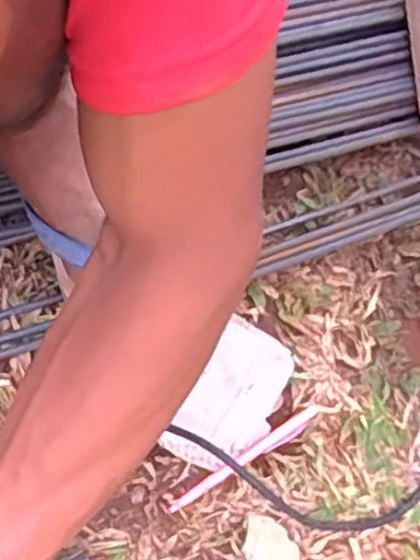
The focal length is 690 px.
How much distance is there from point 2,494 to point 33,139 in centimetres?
28.2

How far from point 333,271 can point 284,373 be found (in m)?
0.106

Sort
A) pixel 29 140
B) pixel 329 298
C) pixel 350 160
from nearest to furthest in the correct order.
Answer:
pixel 29 140
pixel 329 298
pixel 350 160

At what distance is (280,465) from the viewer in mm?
542

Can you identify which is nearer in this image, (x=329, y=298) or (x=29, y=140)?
(x=29, y=140)

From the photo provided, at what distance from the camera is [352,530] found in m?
0.525

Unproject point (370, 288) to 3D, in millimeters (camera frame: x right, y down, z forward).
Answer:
(133, 9, 616)

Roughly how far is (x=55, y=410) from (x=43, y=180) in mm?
250

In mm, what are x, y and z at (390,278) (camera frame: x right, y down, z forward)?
(152, 1, 629)

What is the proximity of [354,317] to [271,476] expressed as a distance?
6.09 inches

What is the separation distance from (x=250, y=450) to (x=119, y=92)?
0.373 m

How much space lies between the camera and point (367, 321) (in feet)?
1.985

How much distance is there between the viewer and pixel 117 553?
1.642 ft

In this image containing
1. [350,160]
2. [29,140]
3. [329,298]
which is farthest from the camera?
[350,160]

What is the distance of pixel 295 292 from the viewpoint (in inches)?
23.97

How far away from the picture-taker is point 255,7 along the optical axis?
0.240m

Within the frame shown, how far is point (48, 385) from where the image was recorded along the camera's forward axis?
319mm

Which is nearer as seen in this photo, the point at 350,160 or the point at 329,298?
the point at 329,298

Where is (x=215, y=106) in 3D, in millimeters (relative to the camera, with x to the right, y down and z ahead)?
(1, -63, 262)

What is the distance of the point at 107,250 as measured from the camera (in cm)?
31.7

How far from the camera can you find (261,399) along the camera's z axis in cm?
55.9

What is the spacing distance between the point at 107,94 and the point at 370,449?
398 millimetres
